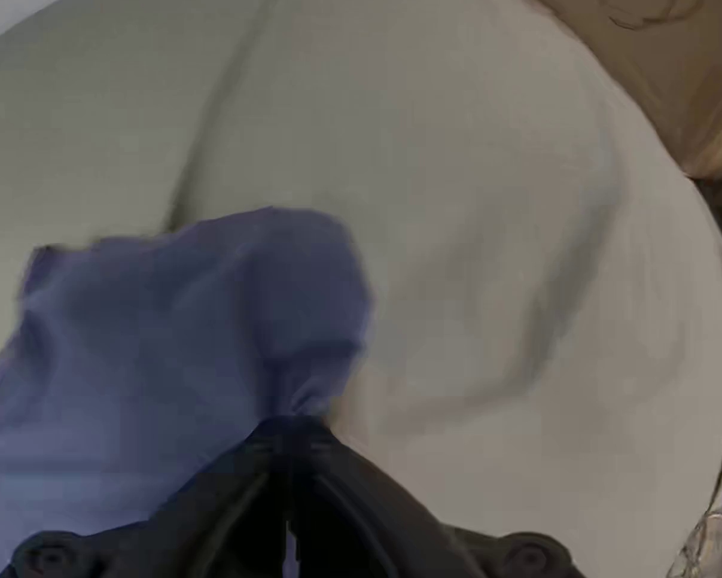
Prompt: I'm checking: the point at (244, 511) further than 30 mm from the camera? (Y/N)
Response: Y

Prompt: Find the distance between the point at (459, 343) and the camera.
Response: 129 mm

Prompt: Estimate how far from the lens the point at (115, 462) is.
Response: 99 mm

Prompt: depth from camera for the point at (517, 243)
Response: 146 mm

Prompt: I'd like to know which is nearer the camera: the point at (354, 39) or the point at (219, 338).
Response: The point at (219, 338)

